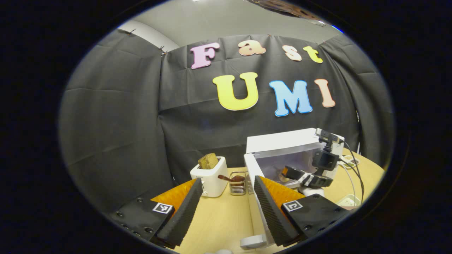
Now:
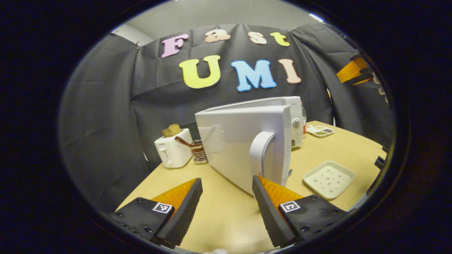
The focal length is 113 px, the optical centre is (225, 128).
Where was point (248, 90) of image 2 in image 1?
[286, 115]
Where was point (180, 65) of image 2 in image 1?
[214, 80]
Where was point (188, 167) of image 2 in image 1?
[223, 196]
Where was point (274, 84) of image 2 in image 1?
[311, 109]
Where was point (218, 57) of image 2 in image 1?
[255, 75]
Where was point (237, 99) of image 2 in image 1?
[275, 126]
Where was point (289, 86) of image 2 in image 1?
[324, 110]
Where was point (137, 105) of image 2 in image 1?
[165, 121]
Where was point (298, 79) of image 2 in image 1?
[333, 103]
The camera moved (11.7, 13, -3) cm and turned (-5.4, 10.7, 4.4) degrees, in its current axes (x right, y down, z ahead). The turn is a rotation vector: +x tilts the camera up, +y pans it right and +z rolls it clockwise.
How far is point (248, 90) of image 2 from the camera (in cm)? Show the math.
In image 1: (286, 115)
Lens distortion: too large to triangulate
Depth ≈ 86.6 cm
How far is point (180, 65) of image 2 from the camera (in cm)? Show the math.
In image 1: (214, 80)
Lens distortion: too large to triangulate
Depth ≈ 77.2 cm
